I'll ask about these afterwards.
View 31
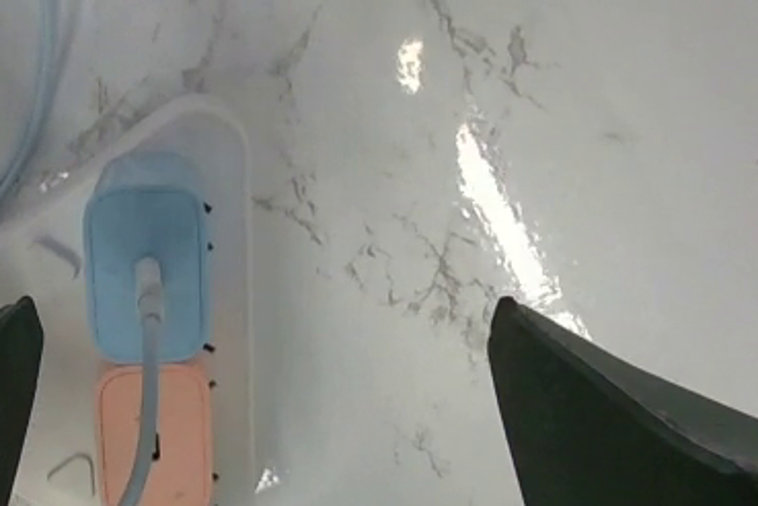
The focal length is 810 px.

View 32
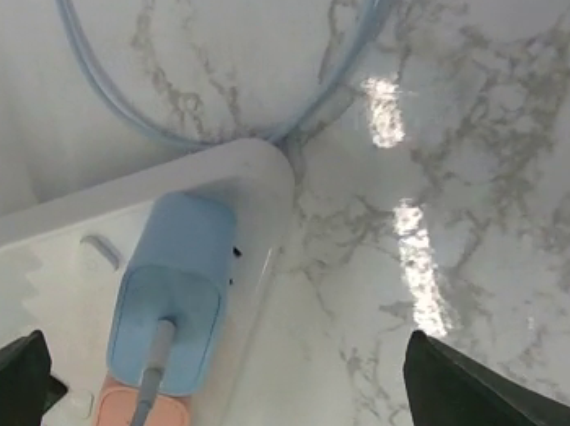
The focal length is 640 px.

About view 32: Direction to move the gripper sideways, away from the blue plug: right.
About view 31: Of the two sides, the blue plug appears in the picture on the left.
